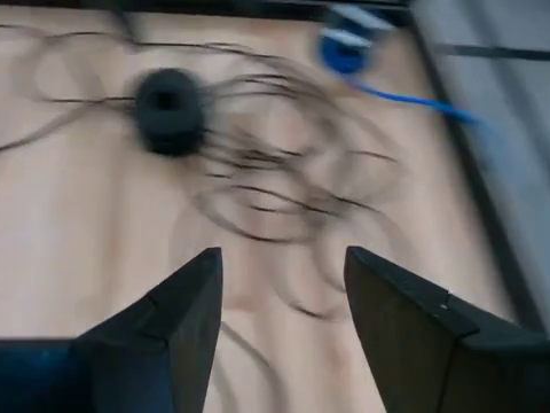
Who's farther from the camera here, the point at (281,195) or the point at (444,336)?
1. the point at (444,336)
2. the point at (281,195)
2. the point at (281,195)

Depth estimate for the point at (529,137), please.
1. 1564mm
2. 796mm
1. 1564mm

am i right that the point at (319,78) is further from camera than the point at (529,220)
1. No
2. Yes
1. No

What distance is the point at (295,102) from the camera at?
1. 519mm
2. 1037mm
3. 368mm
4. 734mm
3. 368mm

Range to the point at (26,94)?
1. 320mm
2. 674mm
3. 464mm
1. 320mm

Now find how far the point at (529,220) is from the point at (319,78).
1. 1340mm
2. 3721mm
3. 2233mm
1. 1340mm

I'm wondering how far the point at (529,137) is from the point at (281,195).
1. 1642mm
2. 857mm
1. 1642mm

